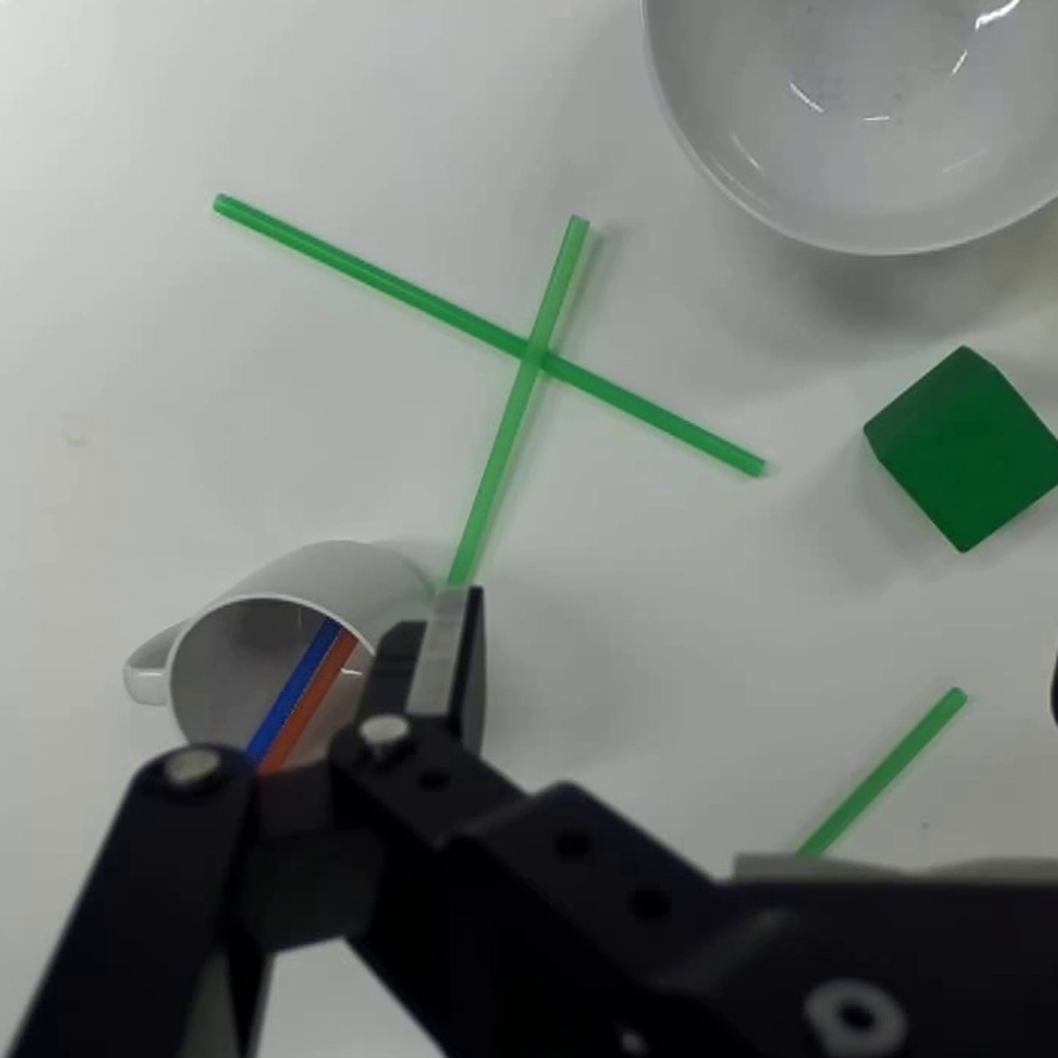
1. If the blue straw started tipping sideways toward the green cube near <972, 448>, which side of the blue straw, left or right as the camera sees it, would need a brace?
right
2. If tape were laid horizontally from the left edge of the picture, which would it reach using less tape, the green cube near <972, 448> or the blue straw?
the blue straw
